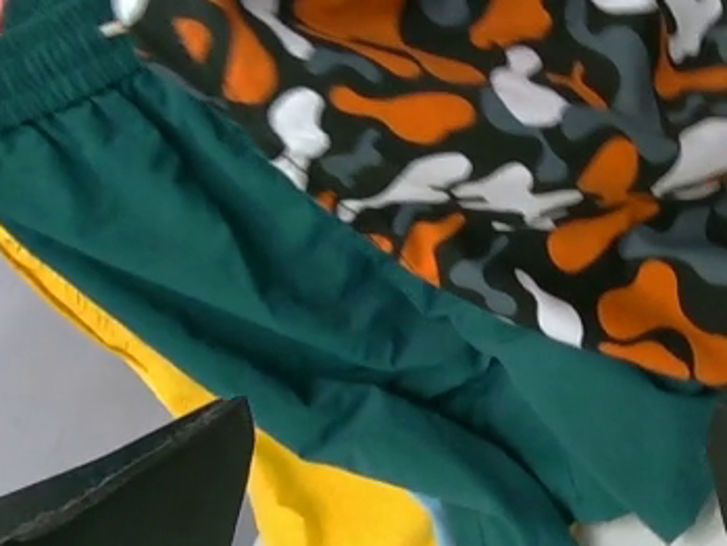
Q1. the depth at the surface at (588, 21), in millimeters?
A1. about 322 mm

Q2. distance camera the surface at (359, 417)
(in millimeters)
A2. about 534 mm

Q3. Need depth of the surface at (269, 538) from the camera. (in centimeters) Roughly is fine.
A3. about 64 cm

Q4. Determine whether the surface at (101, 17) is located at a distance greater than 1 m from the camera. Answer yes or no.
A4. no

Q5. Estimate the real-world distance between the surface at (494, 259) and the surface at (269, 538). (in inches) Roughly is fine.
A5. about 15 in

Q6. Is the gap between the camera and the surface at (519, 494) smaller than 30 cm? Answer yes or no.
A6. no

